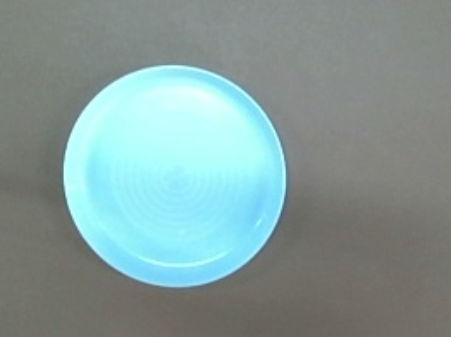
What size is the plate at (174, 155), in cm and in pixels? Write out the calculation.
Real span ~ 18.7 cm
Opposite edges: (62, 176), (284, 176)
Apparent span = 284 - 62 = 222 px
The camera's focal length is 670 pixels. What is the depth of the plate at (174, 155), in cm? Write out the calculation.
Depth = focal length * real span / apparent span = 670 * 18.7 / 222 = 56.4 cm
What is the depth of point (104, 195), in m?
0.57
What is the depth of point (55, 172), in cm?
57.2
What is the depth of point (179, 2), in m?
0.54
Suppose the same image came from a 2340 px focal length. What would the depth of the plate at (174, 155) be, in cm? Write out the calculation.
Depth = focal length * real span / apparent span = 2340 * 18.7 / 222 = 197.1 cm
